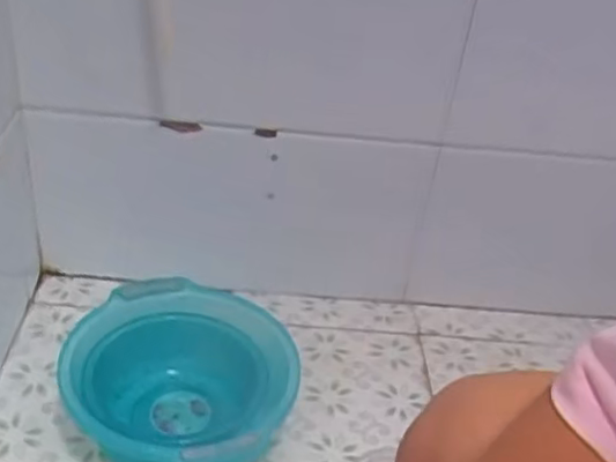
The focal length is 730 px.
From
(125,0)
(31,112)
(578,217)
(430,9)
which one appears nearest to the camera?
(430,9)

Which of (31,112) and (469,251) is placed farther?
(469,251)

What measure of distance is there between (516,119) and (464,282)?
0.376 meters

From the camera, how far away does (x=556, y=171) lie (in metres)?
1.142

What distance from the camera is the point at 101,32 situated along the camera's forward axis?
1044mm

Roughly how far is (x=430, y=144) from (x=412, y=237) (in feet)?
0.747

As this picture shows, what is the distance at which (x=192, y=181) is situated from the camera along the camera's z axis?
3.873 feet

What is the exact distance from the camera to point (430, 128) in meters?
1.043

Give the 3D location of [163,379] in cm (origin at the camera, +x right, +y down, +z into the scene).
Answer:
(-20.4, 21.0, 102.4)

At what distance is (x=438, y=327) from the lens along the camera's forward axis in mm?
1199

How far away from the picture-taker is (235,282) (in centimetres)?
136.5

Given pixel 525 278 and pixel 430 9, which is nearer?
pixel 430 9

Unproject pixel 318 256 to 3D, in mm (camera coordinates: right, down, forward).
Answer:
(18, 47, 1309)

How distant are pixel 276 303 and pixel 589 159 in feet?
1.793

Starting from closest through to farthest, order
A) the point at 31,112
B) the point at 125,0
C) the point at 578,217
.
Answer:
the point at 125,0 < the point at 31,112 < the point at 578,217

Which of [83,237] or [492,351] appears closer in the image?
[492,351]

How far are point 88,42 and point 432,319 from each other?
27.01 inches

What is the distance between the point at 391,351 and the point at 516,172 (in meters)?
0.336

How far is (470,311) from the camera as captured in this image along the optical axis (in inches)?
48.63

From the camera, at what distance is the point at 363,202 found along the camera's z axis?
119.5 centimetres

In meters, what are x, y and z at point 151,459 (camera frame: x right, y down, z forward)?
(-0.171, 0.251, 0.792)

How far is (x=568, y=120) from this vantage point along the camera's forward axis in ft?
3.505

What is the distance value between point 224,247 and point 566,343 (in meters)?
0.604
